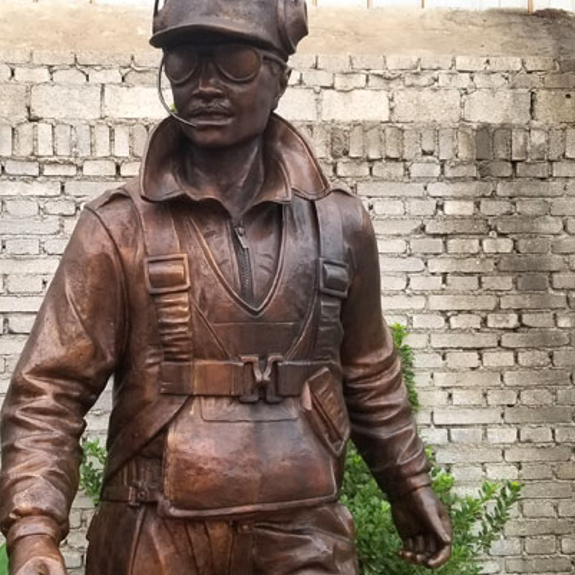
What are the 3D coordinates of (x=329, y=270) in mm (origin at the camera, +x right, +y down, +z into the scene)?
(89, -37, 2544)

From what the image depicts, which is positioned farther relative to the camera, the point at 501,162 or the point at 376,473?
the point at 501,162

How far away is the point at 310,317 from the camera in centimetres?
252

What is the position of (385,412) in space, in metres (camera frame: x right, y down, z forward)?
(0.23, 0.29, 2.75)

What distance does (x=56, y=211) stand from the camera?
543 cm

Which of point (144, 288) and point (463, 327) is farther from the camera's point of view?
point (463, 327)

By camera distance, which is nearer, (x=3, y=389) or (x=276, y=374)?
(x=276, y=374)

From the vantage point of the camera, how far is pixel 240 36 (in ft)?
7.89

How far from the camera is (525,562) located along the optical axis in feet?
18.7

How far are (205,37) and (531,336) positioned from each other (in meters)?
3.71

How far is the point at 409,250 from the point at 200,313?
3.39 metres

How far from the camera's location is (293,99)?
18.7 ft

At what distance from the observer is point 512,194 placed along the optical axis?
581 centimetres

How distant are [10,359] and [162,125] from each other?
299 centimetres

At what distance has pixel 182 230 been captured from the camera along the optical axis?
249 centimetres

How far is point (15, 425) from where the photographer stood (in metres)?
2.38

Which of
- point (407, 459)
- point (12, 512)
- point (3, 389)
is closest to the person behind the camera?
point (12, 512)

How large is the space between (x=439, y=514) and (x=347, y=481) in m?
2.41

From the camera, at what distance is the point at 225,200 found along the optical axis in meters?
2.55

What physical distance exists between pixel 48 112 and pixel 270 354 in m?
3.33

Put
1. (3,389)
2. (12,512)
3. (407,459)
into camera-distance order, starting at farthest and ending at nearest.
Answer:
(3,389) > (407,459) > (12,512)

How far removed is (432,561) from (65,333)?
982 mm

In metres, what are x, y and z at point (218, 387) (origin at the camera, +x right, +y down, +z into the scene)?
(-0.14, 0.21, 2.41)
